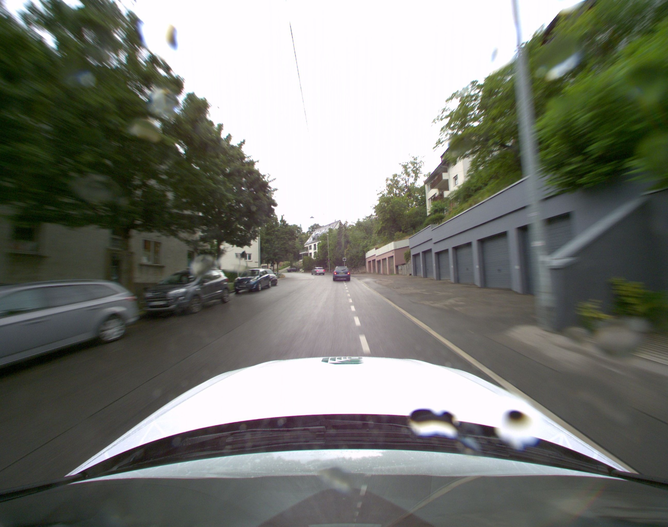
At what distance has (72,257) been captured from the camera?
35.9ft

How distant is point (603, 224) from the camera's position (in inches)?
218

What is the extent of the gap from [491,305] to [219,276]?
35.7 ft

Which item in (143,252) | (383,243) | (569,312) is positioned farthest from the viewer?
(383,243)

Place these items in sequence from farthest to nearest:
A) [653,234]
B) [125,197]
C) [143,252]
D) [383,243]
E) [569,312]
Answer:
[383,243] > [143,252] > [125,197] > [653,234] > [569,312]

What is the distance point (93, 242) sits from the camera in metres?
11.9

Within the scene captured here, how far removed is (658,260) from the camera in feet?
18.0

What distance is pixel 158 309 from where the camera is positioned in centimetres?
851

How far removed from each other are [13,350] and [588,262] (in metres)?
10.7

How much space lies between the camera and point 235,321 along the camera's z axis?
6741 mm

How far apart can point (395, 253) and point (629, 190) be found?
25.8 m

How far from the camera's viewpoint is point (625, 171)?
20.9 feet

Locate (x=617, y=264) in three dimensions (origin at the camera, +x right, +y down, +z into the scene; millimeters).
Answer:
(6148, 47, 5520)

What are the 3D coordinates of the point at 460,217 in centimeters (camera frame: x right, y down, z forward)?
(719, -258, 1473)

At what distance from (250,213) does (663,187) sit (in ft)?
56.2

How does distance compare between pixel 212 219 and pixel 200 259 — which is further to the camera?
pixel 200 259

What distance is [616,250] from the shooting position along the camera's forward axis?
555cm

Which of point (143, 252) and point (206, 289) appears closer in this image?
point (206, 289)

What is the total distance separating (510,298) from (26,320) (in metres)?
11.9

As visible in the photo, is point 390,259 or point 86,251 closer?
point 86,251

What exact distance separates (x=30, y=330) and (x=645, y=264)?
12.3m

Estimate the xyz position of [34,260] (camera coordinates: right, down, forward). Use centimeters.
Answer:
(-1165, -8, 958)

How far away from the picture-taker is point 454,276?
16.1 metres
